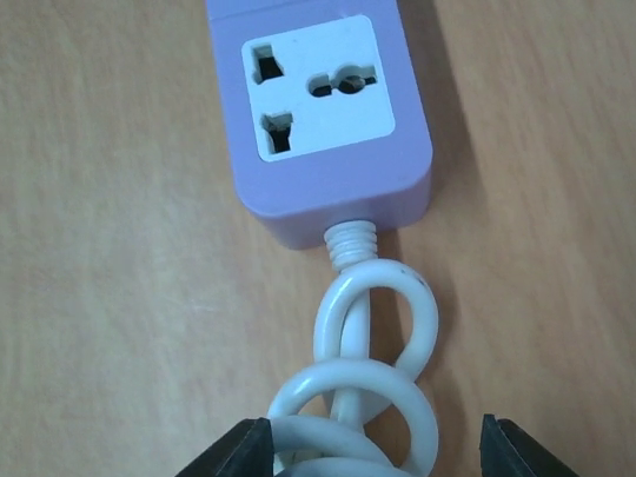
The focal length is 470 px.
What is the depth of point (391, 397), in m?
0.11
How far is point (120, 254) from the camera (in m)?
0.14
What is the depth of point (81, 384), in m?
0.14
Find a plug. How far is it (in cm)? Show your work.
Pixel: (331, 144)
Edge pixels: (226, 129), (419, 98)
Span in the image = √((419 − 226)² + (129 − 98)²) = 195 px
Actual span ≈ 4.8 cm
Distance = focal length × actual span / span in the image = 470 × 4.8 / 195 = 11.6 cm
